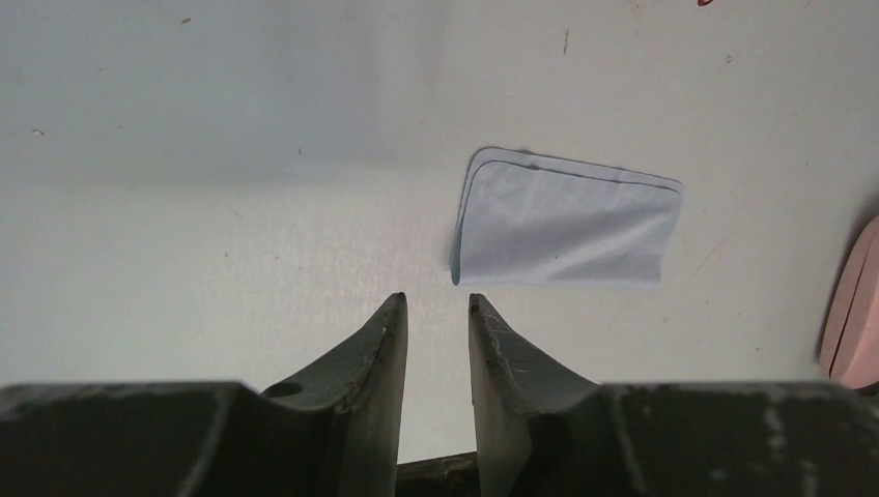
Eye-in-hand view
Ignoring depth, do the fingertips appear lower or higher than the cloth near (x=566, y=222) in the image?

The fingertips are lower in the image.

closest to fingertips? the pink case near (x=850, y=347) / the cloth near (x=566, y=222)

The cloth is nearer.

